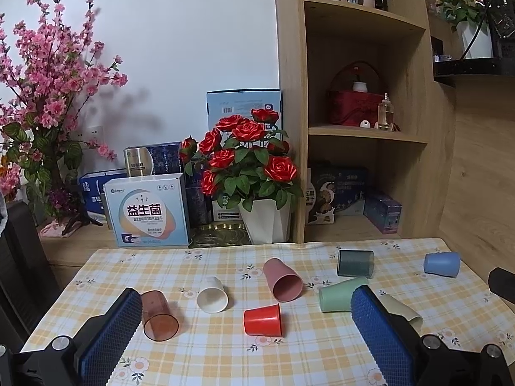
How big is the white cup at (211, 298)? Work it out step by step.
Physical size ≈ 7.7 cm
Edges: (203, 280), (217, 312)
Size in the image = √((217 - 203)² + (312 - 280)²) = 35 px
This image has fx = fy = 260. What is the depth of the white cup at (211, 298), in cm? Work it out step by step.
Depth = focal length · physical size / size in the image = 260 · 7.7 / 35 = 57.2 cm
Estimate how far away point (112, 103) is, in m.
0.944
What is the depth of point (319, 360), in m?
0.400
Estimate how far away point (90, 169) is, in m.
1.056
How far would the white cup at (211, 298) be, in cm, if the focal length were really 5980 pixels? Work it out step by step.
Depth = focal length · physical size / size in the image = 5980 · 7.7 / 35 = 1315.6 cm
